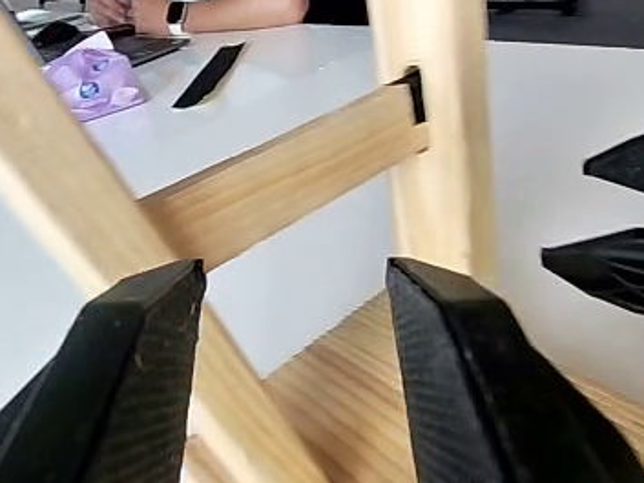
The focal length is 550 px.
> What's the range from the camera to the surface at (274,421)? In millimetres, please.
162 mm.
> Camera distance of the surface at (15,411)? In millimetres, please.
58 mm.
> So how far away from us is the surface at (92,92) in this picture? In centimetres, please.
63.3 cm.
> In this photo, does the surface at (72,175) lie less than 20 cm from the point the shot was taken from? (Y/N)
Y.
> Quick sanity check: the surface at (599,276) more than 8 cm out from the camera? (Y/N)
Y.
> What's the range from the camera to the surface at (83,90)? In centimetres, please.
62.7 cm.
